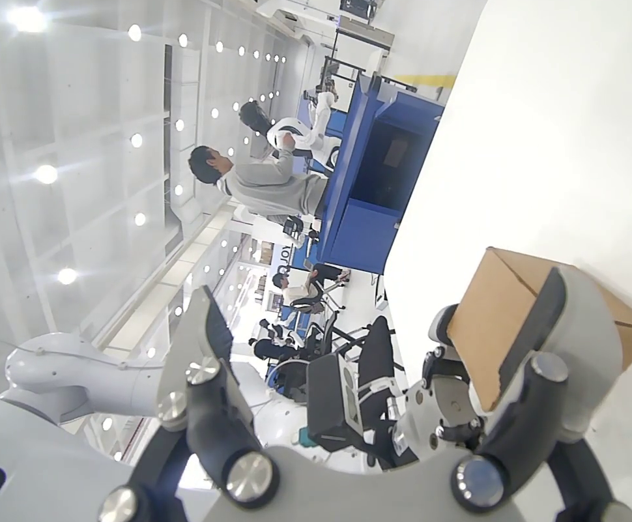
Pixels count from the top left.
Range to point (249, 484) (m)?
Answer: 0.06 m
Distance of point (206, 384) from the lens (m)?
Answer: 0.08 m
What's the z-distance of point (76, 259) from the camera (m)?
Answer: 4.07 m
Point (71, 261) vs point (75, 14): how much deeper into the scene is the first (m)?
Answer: 0.70 m
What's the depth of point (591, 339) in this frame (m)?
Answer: 0.07 m
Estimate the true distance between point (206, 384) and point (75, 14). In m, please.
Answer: 4.83 m
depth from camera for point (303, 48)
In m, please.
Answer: 6.03 m
